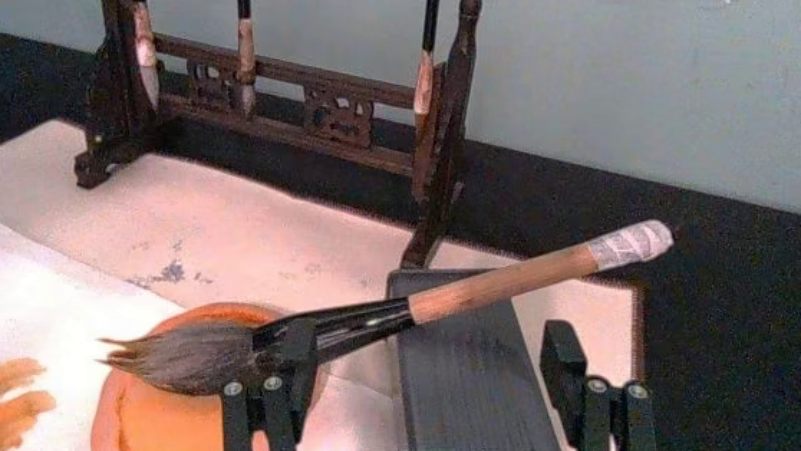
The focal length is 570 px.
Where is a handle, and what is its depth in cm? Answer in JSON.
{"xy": [645, 240], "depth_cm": 23.3}
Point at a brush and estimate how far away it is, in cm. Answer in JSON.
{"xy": [195, 358], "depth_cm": 24.5}
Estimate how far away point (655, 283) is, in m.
0.37
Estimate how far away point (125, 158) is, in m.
0.44
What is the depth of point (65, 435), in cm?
25.4
